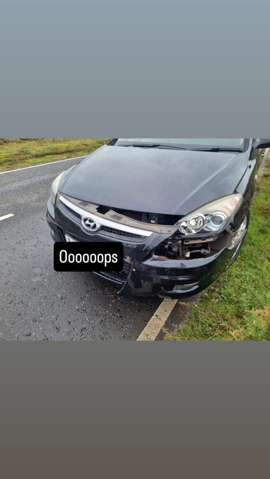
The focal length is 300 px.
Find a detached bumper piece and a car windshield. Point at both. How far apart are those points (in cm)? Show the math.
Detached bumper piece: at (147, 258), depth ≈ 240.3 cm
Car windshield: at (184, 143), depth ≈ 276.9 cm
Offset in the image plane ≈ 111.3 cm
Depth offset = 276.9 − 240.3 = 36.6 cm
Total distance = √(offset in the image plane² + depth offset²) = √(111.3² + 36.6²) = 117.2 cm
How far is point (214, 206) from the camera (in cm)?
245.0
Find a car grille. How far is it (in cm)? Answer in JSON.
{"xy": [108, 229], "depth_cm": 247.3}
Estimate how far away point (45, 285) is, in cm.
300.9
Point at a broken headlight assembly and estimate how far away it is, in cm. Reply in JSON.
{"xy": [211, 216], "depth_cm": 241.6}
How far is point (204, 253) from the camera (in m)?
2.498
